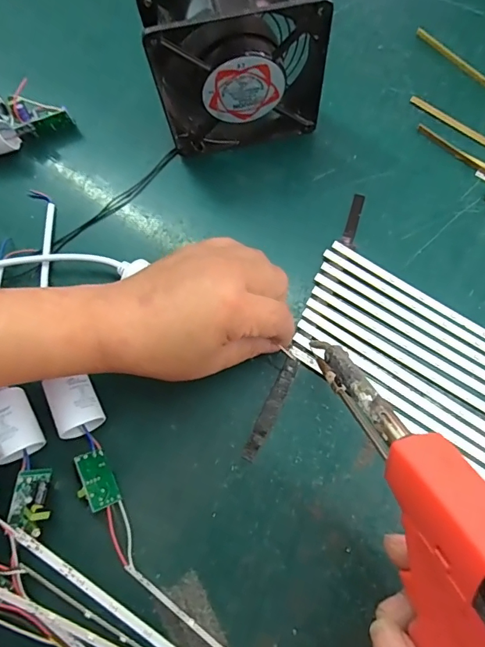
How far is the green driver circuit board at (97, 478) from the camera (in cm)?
28.3
